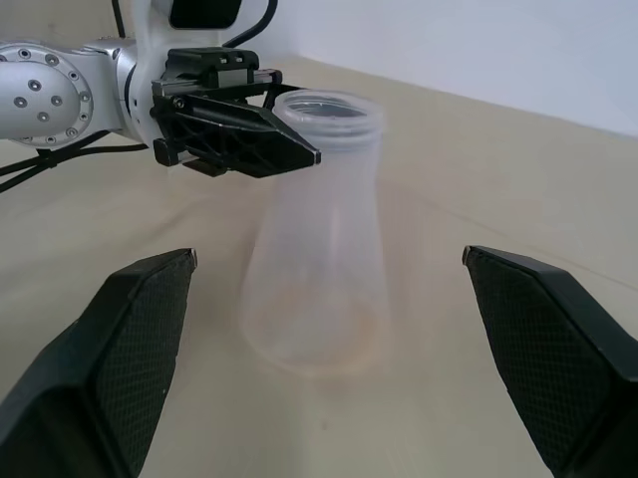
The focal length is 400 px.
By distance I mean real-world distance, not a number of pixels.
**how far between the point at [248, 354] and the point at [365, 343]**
6.7 cm

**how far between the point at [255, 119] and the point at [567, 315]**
12.1 cm

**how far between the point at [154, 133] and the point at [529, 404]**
19.6 cm

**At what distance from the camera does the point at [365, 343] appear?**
22.6 cm

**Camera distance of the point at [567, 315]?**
6.5 cm

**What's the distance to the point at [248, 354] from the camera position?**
22.2 cm

